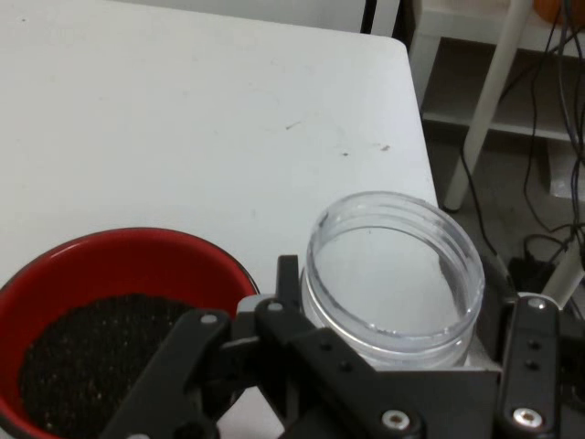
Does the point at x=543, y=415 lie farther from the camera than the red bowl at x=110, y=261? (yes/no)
no
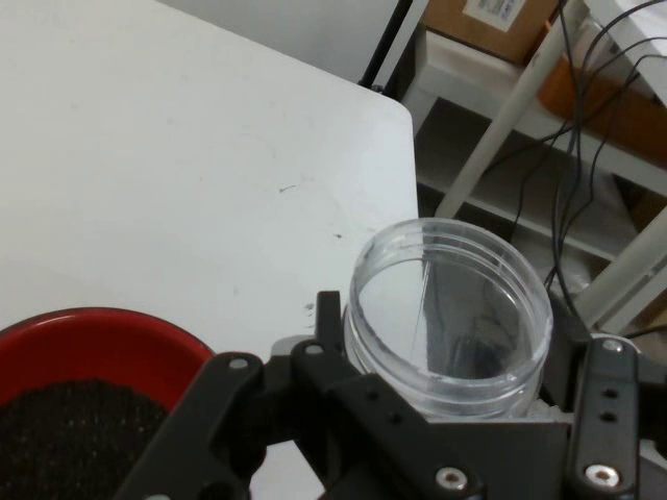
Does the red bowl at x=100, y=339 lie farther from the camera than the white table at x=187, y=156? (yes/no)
no
